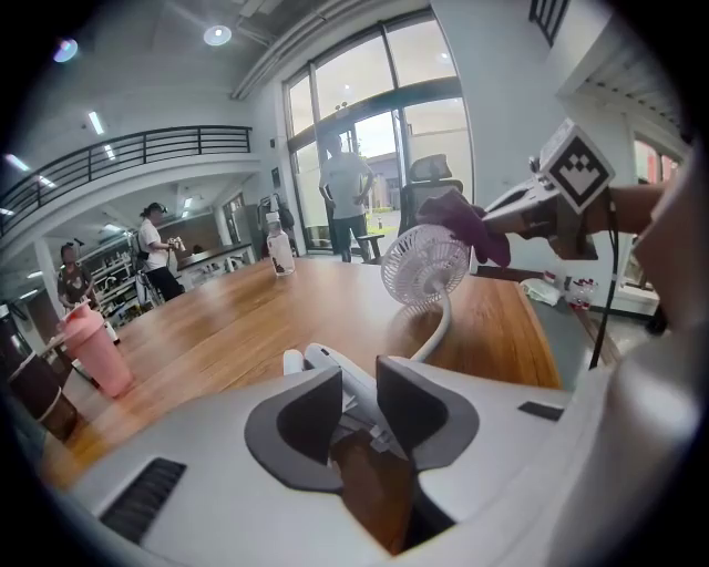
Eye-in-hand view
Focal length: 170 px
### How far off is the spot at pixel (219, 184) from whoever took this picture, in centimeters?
338.1 centimeters

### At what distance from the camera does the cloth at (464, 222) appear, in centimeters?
19.9 centimeters

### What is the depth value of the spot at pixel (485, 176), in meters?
1.603 meters

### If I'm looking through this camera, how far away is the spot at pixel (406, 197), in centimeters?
126.2 centimeters

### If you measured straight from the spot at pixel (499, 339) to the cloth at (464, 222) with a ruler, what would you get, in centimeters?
17.1 centimeters

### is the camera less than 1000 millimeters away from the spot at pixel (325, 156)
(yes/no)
no

